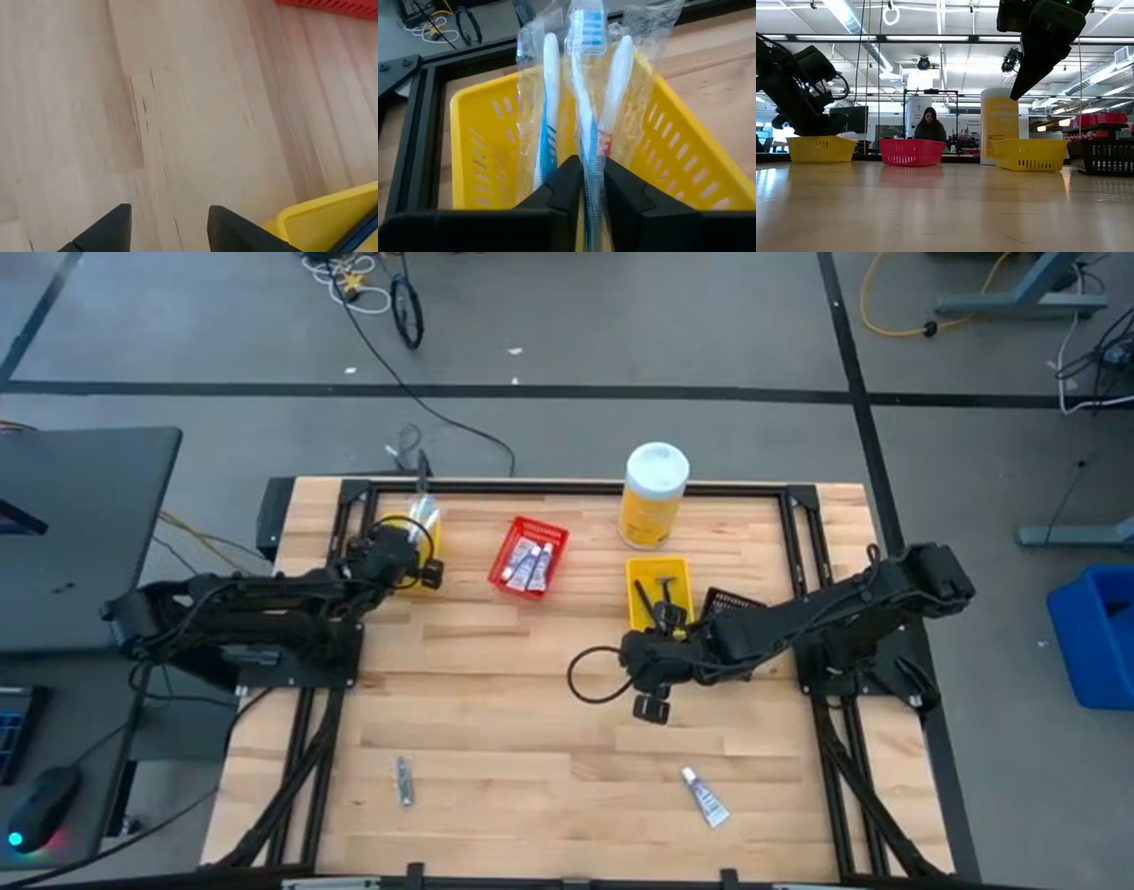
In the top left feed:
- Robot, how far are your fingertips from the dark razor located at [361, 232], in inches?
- Close to 7.4 in.
